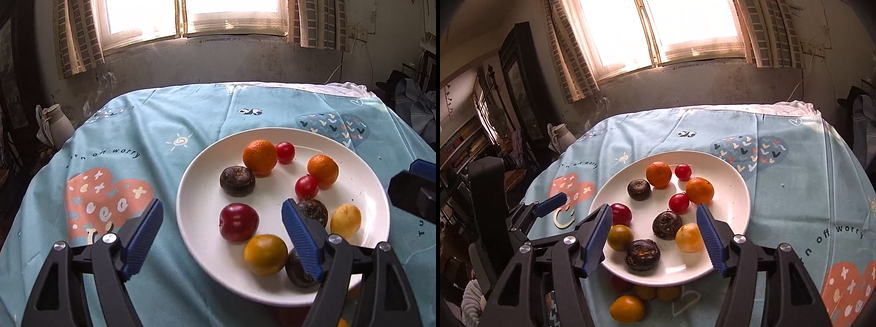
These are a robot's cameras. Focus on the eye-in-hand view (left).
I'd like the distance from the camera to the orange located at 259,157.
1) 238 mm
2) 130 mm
1)

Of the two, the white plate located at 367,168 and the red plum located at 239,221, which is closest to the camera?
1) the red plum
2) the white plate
1)

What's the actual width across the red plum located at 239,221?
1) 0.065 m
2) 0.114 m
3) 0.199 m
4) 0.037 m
4)

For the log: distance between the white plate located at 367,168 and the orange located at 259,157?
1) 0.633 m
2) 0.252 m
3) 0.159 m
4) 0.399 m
3)

